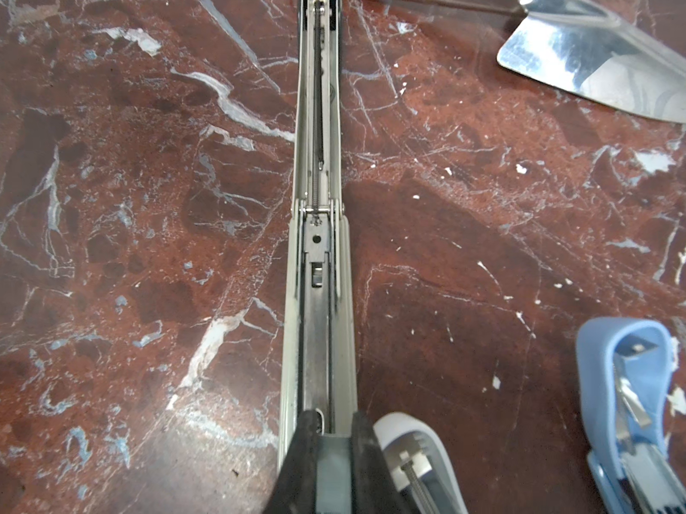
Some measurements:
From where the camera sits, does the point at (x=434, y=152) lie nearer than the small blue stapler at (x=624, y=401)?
No.
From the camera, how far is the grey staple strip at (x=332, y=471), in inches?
Approx. 2.9 in.
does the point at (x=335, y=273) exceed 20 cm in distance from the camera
No.
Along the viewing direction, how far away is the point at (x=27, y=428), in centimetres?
Approx. 13.1 cm.
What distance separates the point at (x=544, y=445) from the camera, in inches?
Approx. 5.3 in.
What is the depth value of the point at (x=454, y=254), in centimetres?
Approx. 16.0 cm.
